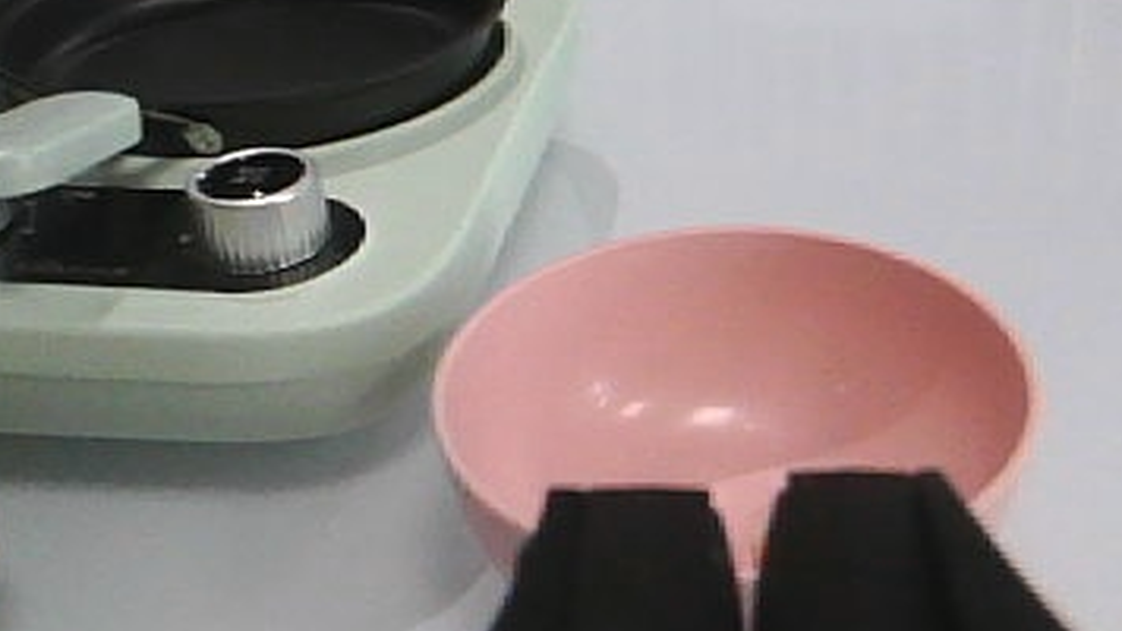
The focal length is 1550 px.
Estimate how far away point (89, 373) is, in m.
0.368
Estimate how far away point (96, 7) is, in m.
0.531
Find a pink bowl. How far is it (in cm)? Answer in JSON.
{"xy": [723, 361], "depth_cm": 39.8}
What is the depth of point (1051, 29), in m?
0.675
